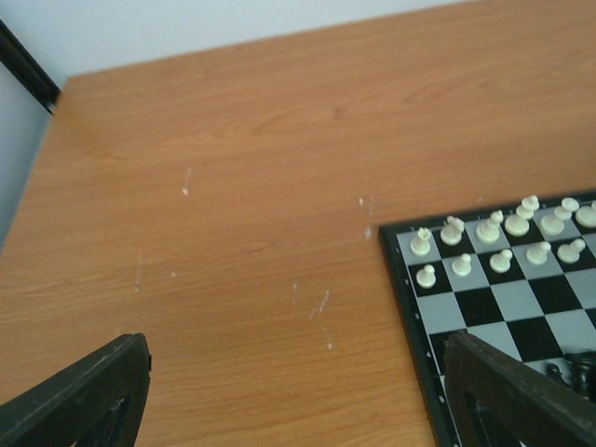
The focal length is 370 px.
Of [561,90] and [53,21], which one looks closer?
[561,90]

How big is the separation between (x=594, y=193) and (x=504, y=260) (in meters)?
0.130

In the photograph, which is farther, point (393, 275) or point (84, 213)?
point (84, 213)

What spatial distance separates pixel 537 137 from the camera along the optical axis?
0.404 m

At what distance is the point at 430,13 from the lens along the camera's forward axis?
1.813 ft

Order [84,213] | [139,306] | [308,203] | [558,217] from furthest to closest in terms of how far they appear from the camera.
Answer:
[84,213] → [308,203] → [139,306] → [558,217]

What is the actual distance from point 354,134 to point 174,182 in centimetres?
22.6

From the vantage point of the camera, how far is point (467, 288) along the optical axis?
31.1 centimetres

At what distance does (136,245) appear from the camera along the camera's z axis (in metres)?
0.400

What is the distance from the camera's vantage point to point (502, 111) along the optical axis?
1.415 feet

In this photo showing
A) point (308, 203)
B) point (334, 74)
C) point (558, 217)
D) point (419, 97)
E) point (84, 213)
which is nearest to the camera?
point (558, 217)

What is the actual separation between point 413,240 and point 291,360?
0.505ft

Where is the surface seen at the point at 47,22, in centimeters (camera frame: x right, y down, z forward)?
(-35.7, -29.2, 52.0)

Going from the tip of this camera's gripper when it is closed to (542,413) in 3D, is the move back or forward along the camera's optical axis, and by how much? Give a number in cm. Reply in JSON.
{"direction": "back", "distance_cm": 3.8}

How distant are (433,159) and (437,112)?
0.077 meters

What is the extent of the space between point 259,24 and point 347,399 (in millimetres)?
532

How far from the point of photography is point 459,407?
3.36 inches

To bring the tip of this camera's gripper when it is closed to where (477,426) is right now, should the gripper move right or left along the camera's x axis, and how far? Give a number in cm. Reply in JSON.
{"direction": "right", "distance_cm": 3.9}

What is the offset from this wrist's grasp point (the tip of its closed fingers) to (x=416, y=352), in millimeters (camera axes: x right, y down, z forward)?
(97, 68, 196)

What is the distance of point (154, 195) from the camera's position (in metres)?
0.435

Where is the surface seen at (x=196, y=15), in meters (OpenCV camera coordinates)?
(-0.146, -0.311, 0.535)

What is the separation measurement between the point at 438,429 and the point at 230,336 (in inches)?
7.24

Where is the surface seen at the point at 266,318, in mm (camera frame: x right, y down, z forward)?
(-26, 87, 337)

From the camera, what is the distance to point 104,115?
529mm

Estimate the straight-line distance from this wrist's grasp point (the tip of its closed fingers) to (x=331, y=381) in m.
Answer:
0.230

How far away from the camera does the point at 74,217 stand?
43.3cm

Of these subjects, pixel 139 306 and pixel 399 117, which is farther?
pixel 399 117
